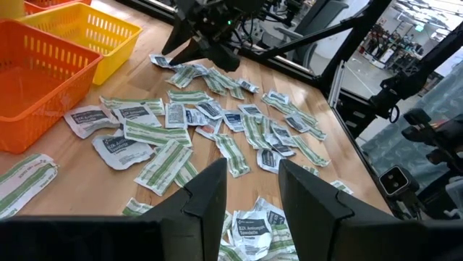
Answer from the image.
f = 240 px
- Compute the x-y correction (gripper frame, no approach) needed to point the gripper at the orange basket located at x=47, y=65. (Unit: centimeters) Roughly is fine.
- Shift 26 cm to the left and 3 cm up.
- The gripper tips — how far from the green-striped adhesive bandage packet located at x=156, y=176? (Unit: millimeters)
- That's about 190 mm.
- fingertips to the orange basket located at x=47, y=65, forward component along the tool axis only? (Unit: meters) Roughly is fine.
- I'd say 0.22 m.
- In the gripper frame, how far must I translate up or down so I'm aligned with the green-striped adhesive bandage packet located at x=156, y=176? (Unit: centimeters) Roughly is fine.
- Go 8 cm down.
